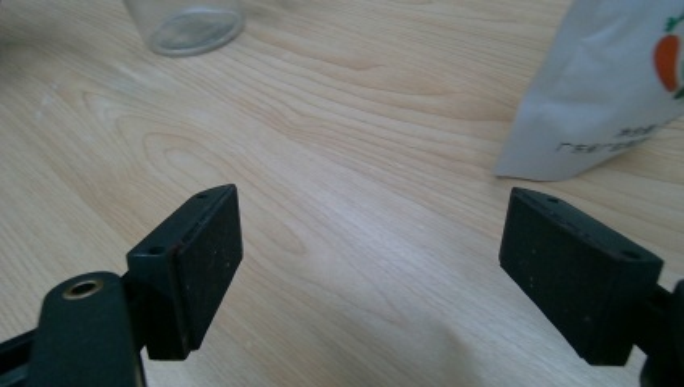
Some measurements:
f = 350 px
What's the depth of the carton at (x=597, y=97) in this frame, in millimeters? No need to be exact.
Maybe 124 millimetres.
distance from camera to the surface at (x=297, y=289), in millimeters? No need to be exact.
Estimated at 135 millimetres.
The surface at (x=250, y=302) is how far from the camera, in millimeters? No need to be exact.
The camera is 133 millimetres from the surface at (x=250, y=302).
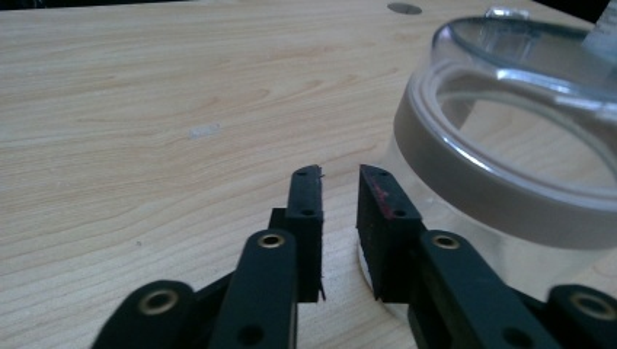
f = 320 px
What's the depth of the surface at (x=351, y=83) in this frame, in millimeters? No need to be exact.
Maybe 285 millimetres.
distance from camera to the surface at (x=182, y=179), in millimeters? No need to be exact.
Estimated at 191 millimetres.
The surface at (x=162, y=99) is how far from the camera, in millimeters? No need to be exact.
The camera is 248 millimetres from the surface at (x=162, y=99).
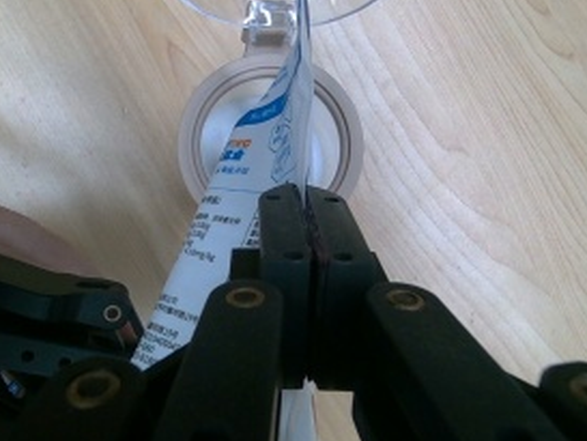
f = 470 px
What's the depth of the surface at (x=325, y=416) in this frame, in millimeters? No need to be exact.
Maybe 299 millimetres.
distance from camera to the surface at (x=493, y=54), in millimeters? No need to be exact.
Estimated at 307 millimetres.
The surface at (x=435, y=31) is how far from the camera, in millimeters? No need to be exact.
The camera is 301 millimetres from the surface at (x=435, y=31).
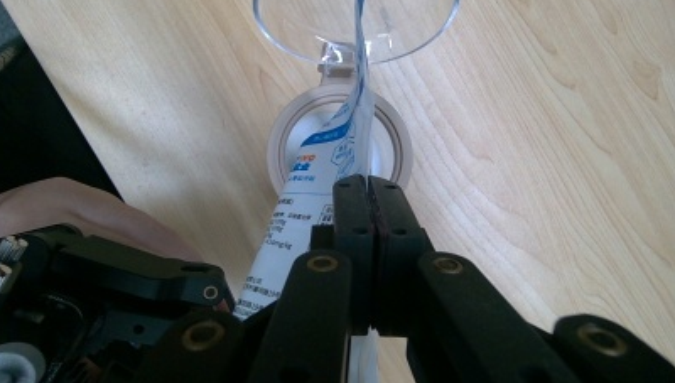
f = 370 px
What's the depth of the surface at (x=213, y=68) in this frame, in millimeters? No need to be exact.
Maybe 280 millimetres.
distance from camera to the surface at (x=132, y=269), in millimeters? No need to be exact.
Estimated at 120 millimetres.
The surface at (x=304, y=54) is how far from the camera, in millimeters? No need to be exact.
The camera is 287 millimetres from the surface at (x=304, y=54).
